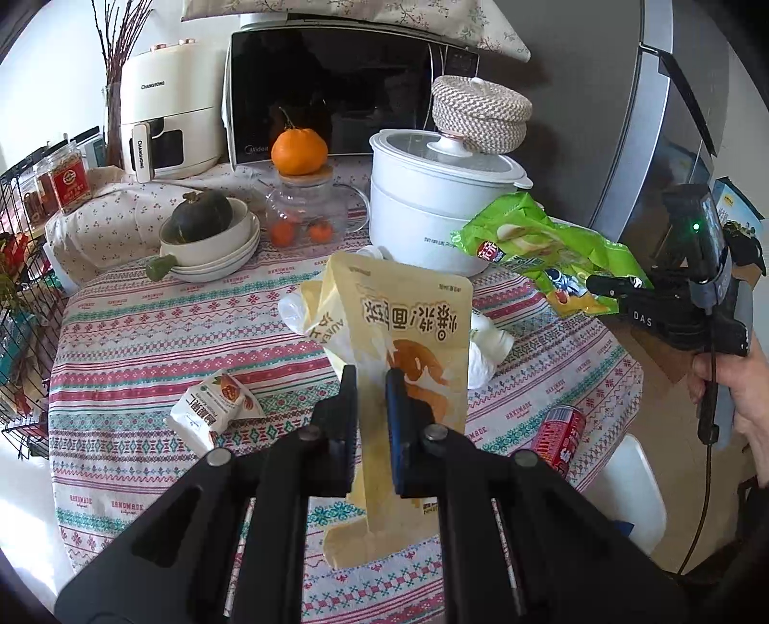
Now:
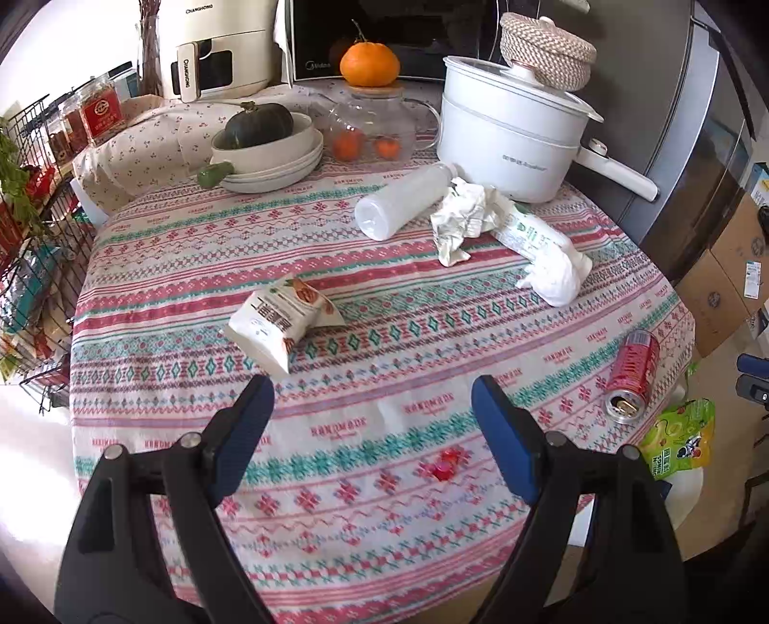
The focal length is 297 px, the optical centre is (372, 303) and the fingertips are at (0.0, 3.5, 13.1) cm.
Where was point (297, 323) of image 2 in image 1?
[221, 418]
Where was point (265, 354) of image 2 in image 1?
[197, 442]
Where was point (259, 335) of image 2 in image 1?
[192, 426]
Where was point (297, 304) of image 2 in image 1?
[221, 401]
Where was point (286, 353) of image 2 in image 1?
[212, 442]
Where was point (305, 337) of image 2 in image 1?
[231, 427]
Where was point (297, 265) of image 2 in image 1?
[228, 359]
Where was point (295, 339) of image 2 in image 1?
[219, 432]
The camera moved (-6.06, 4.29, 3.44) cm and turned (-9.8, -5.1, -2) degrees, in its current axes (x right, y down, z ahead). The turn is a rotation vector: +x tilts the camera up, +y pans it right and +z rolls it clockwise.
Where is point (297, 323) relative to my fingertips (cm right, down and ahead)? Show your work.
Match in image 1: (221, 418)
Lens distortion: too large to triangulate
Estimated depth ≈ 21.4 cm
Right of the camera = (x - centre x) · depth / focal length = (297 - 372) · 21.4 / 297 = -5.4 cm
Down from the camera = (y - centre y) · depth / focal length = (323 - 303) · 21.4 / 297 = 1.4 cm
Offset = (right, down, depth) - fingertips = (-5.4, 1.4, 21.4) - (0.0, 3.5, 13.1) = (-5.4, -2.1, 8.3) cm
Between the fingers? no
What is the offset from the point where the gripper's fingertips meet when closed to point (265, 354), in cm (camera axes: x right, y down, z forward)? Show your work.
Match in image 1: (197, 442)
Lens distortion: too large to triangulate
Estimated depth ≈ 20.9 cm
Right of the camera ≈ -8.0 cm
Down from the camera ≈ 3.8 cm
Offset = (right, down, depth) - fingertips = (-8.0, 3.8, 20.9) - (0.0, 3.5, 13.1) = (-8.0, 0.3, 7.8) cm
Between the fingers? no
